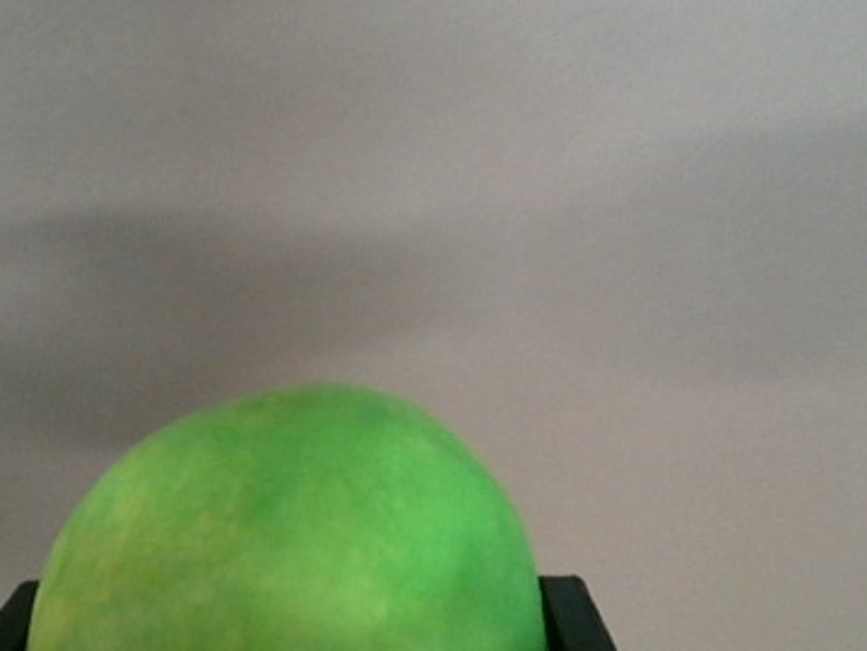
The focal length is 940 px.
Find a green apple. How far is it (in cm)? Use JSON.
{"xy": [287, 647], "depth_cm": 11.1}
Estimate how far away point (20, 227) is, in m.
0.287
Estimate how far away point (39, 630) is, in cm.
12.4
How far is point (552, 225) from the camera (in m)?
0.280
